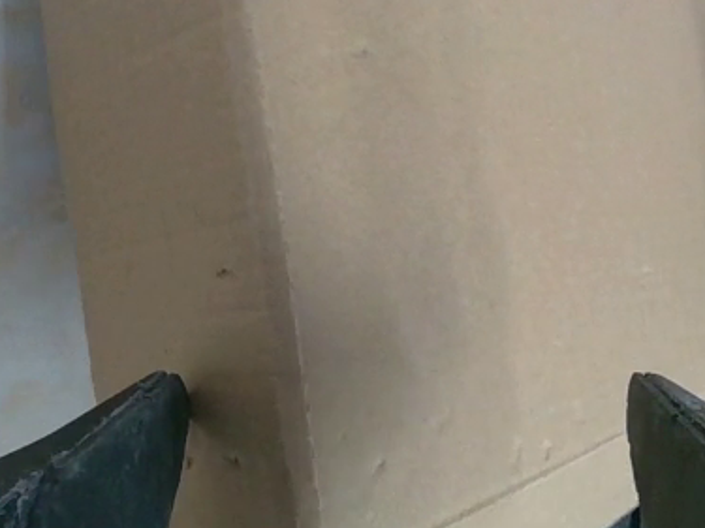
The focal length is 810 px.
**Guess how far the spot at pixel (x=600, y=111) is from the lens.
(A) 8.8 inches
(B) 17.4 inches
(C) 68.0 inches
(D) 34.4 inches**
(A) 8.8 inches

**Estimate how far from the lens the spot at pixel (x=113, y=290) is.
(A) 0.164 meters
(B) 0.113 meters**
(A) 0.164 meters

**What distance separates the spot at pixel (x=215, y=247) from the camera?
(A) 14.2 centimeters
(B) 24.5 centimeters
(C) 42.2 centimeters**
(A) 14.2 centimeters

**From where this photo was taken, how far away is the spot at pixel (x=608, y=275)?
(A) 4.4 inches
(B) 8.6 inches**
(B) 8.6 inches

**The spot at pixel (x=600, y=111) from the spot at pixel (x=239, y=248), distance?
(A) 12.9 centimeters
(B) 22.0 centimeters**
(A) 12.9 centimeters

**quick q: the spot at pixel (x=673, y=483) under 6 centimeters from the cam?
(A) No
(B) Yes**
(A) No

